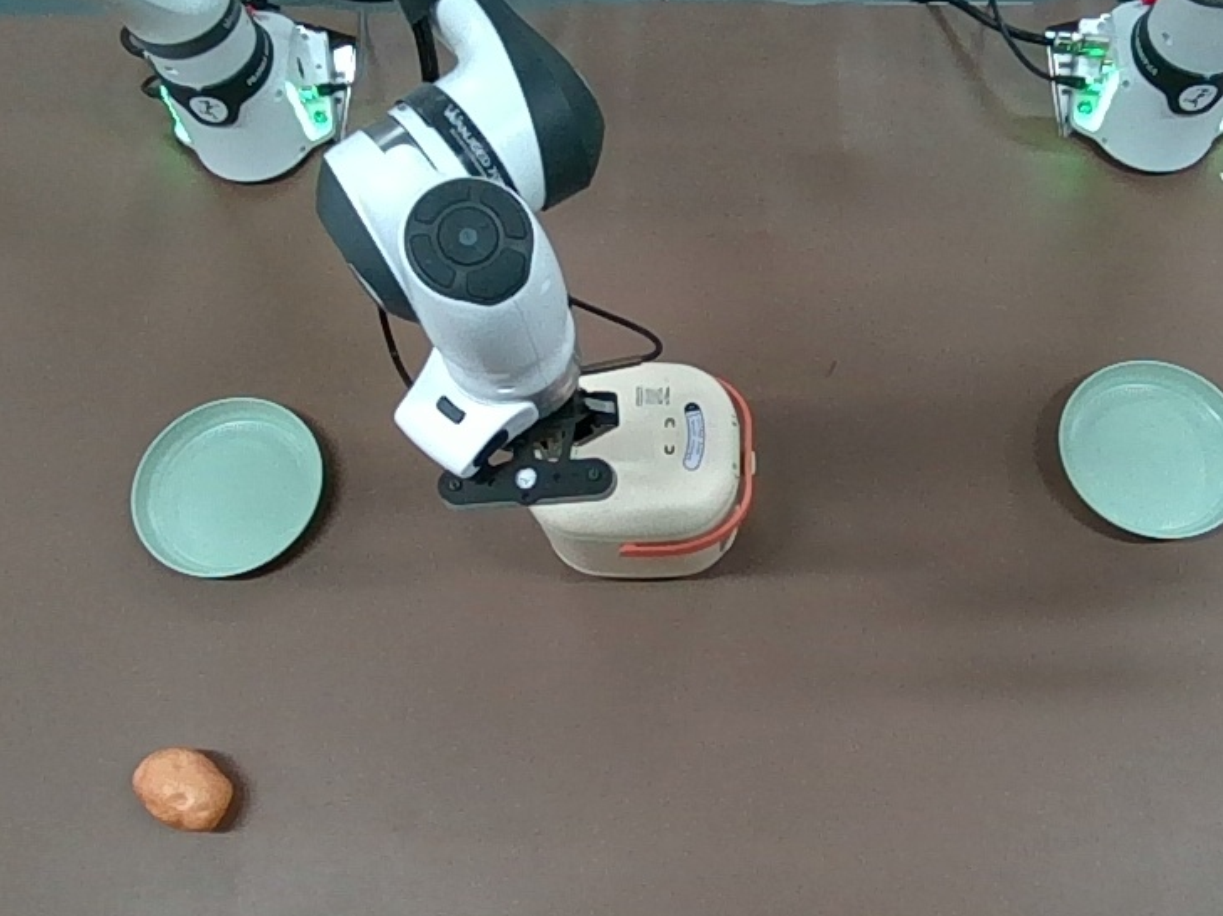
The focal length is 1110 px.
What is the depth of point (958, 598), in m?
1.103
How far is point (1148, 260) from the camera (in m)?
1.237
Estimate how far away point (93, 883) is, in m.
1.023
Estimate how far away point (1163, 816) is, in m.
1.023
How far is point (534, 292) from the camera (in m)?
0.598
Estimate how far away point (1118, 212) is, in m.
1.258
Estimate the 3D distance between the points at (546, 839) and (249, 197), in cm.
81.7
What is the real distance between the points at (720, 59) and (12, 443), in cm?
91.0
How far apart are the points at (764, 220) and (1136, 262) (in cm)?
42.0
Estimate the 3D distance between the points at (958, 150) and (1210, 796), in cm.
75.8
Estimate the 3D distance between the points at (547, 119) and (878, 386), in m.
0.620
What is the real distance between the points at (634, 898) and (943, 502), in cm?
49.5
